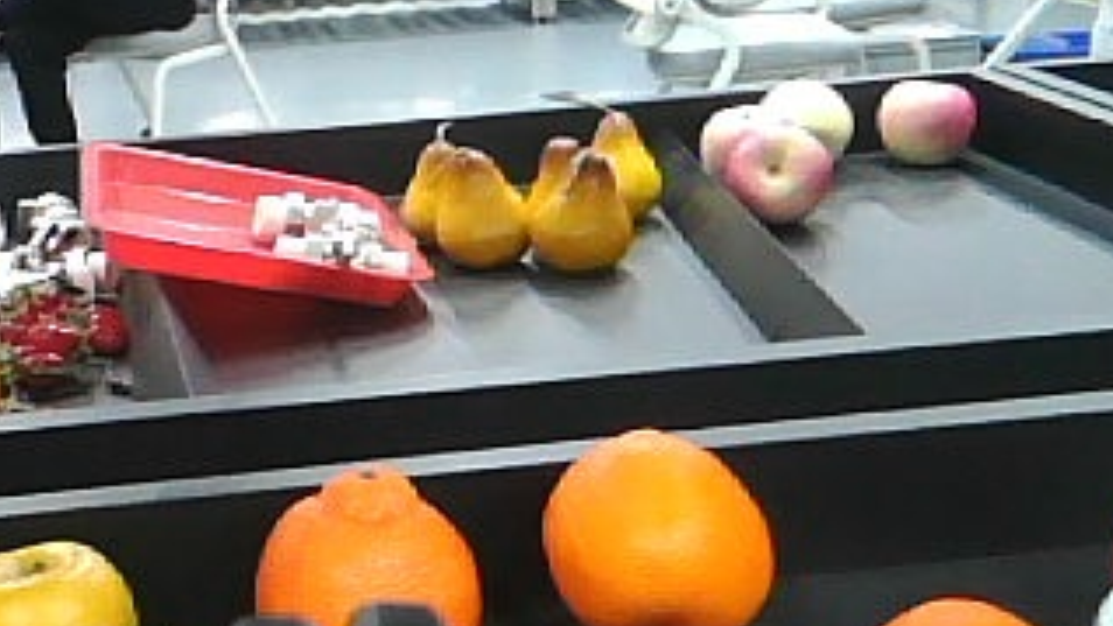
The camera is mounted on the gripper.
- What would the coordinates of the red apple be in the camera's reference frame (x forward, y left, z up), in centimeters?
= [133.9, -35.7, 10.3]
